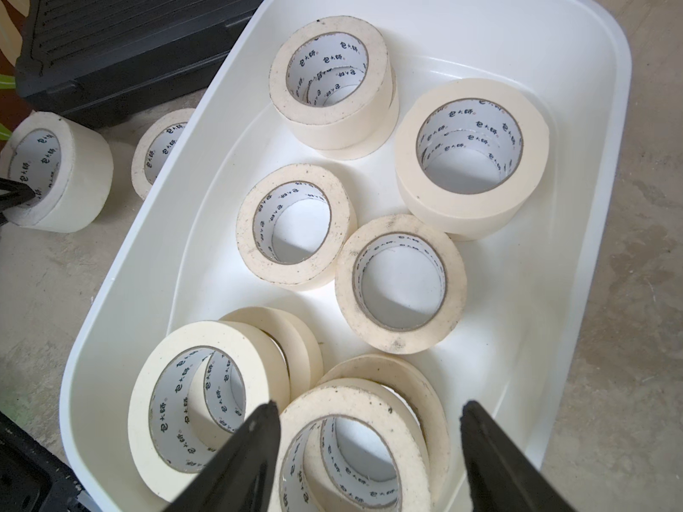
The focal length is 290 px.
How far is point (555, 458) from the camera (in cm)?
23.1
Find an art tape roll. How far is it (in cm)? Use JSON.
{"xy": [474, 114], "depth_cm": 24.9}
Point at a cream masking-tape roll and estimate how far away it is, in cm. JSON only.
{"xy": [158, 141], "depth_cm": 34.1}
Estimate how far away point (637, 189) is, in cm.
26.8
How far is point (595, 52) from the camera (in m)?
0.222
